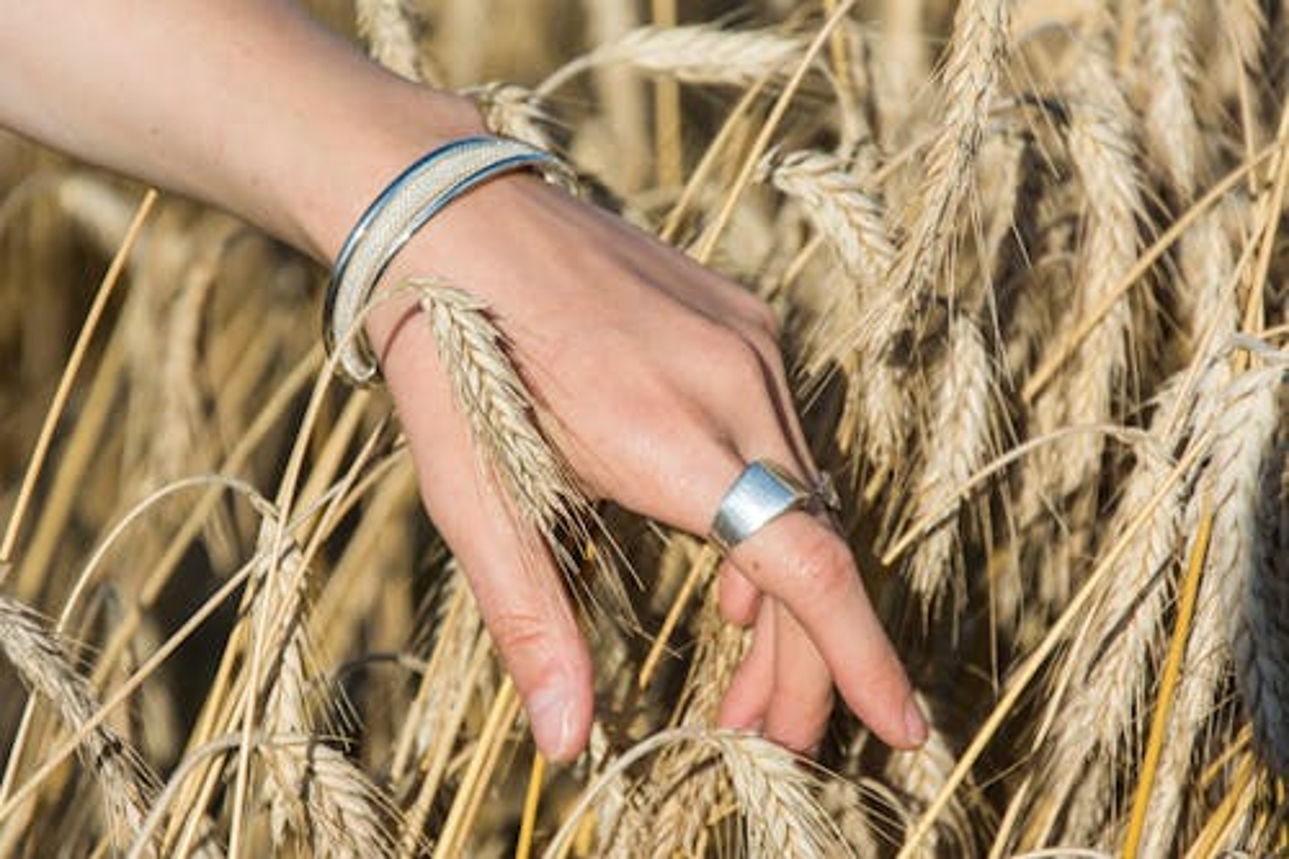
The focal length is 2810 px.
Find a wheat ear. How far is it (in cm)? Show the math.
Pixel: (308, 767)
Opposite edges: (266, 519), (341, 855)
Size in the image = √((341 - 266)² + (855 - 519)²) = 344 px
True size ≈ 7.6 cm
Depth = focal length · true size / size in the image = 2810 · 7.6 / 344 = 62.1 cm
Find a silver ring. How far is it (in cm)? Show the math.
Pixel: (764, 501)
Opposite edges: (712, 522), (826, 478)
Size in the image = √((826 - 712)² + (522 - 478)²) = 122 px
True size ≈ 2.5 cm
Depth = focal length · true size / size in the image = 2810 · 2.5 / 122 = 57.6 cm
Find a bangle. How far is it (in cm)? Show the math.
Pixel: (403, 225)
Opposite edges: (323, 339), (498, 138)
Size in the image = √((498 - 323)² + (339 - 138)²) = 267 px
True size ≈ 5.7 cm
Depth = focal length · true size / size in the image = 2810 · 5.7 / 267 = 60.0 cm
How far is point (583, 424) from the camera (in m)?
0.585
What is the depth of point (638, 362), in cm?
58.3
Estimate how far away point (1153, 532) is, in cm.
65.5
